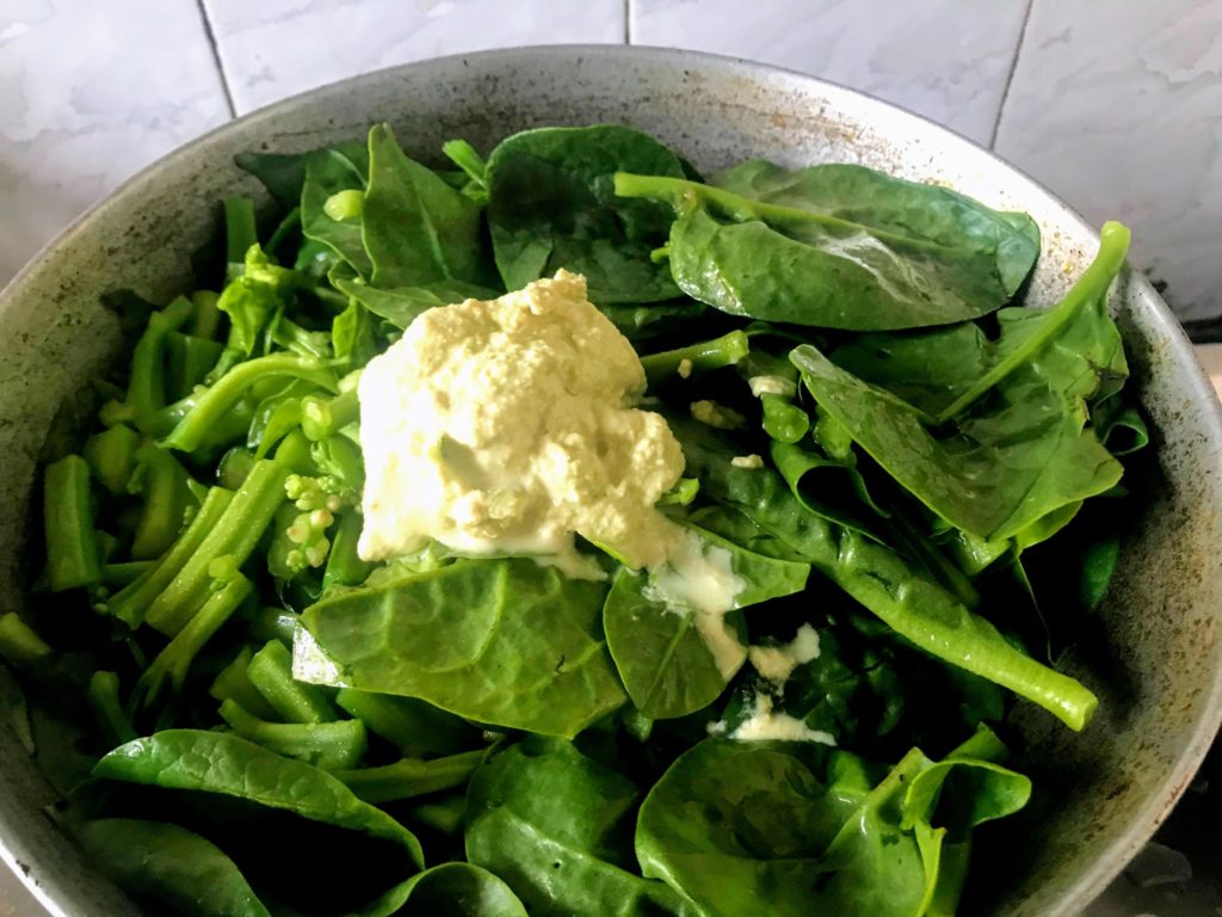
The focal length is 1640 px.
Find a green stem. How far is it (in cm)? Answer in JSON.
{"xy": [1054, 318], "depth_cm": 36.8}
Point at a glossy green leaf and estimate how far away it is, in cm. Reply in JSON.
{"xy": [881, 579], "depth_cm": 34.2}
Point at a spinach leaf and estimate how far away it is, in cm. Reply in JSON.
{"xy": [840, 246], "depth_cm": 38.6}
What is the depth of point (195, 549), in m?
0.364
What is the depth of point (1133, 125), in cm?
47.5
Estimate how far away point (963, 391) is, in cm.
37.0
